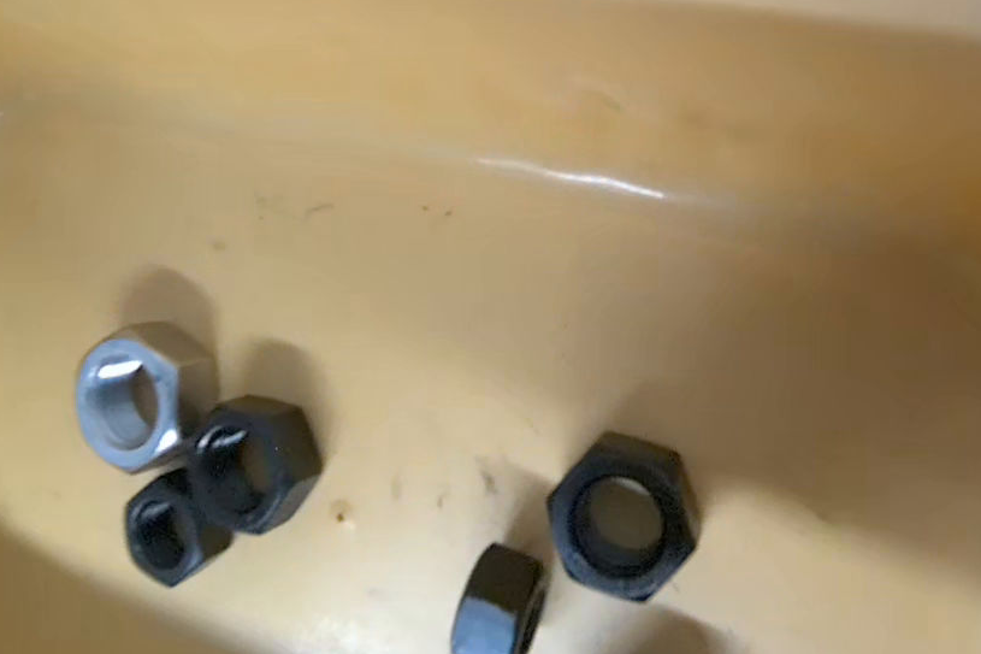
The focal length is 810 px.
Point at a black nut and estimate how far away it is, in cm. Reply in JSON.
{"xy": [624, 554], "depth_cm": 12.5}
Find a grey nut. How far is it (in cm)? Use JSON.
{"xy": [151, 373], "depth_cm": 14.9}
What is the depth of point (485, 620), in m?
0.13
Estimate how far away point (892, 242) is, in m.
0.12
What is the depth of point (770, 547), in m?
0.13
